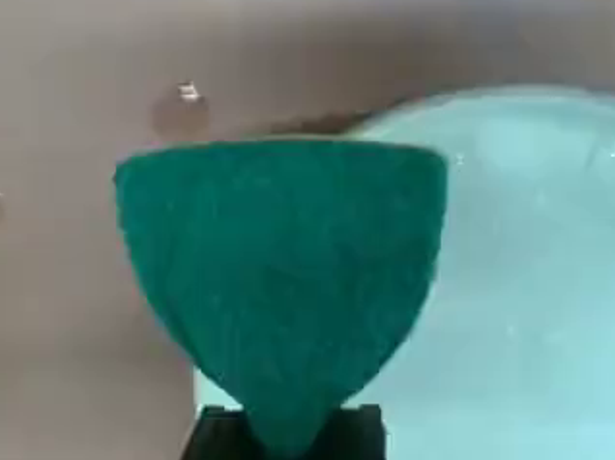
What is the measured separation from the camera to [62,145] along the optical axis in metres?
0.232

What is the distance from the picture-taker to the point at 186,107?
0.223m

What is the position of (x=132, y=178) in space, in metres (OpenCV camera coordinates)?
(-0.032, -0.009, 0.136)

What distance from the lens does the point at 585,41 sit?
20.4 cm

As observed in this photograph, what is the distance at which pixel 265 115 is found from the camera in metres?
0.222

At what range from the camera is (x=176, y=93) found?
223 millimetres

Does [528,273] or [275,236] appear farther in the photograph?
[528,273]

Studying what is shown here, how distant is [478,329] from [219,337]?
124 millimetres

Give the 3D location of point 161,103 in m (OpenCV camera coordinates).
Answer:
(-0.043, -0.038, 0.224)

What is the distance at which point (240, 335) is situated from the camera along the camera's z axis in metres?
0.129

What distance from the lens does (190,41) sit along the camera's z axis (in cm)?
21.7

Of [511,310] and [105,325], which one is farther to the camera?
[105,325]

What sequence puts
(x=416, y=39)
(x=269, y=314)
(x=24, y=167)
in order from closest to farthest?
(x=269, y=314)
(x=416, y=39)
(x=24, y=167)

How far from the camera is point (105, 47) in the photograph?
0.724 ft

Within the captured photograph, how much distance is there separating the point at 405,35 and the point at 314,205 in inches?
3.88

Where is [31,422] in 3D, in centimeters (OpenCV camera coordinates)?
(-9.6, 6.7, 26.6)

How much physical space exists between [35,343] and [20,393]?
2.1 cm

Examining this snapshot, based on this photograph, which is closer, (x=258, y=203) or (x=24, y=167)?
(x=258, y=203)

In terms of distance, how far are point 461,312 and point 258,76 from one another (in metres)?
0.094

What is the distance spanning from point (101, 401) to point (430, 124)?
0.147 m

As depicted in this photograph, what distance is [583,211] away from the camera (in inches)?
8.50

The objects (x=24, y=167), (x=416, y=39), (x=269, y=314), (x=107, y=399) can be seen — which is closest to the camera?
(x=269, y=314)

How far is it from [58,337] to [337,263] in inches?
6.14
